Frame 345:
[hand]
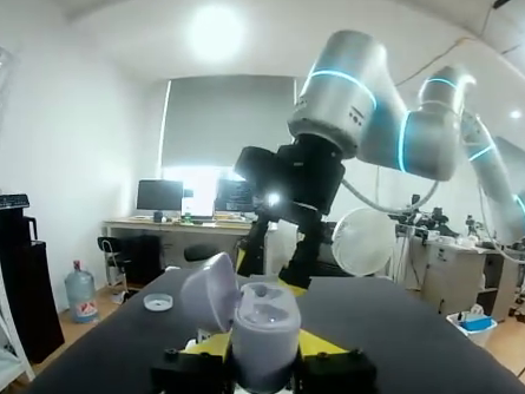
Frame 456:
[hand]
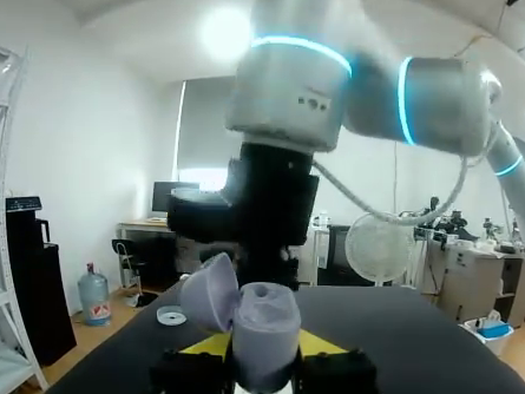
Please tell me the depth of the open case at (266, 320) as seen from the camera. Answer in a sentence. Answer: The camera is separated from the open case at (266, 320) by 9 centimeters.
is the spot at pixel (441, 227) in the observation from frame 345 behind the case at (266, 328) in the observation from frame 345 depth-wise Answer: yes
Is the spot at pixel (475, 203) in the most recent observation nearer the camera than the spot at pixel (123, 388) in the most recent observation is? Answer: no
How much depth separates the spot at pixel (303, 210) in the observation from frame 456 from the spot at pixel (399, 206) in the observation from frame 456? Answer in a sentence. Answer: Taking the spot at pixel (303, 210) in the observation from frame 456 as the reference, the spot at pixel (399, 206) in the observation from frame 456 is farther away by 236 centimeters.
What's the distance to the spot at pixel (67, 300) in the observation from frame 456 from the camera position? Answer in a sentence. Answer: Relative to the camera, the spot at pixel (67, 300) in the observation from frame 456 sits at a depth of 145 centimeters.
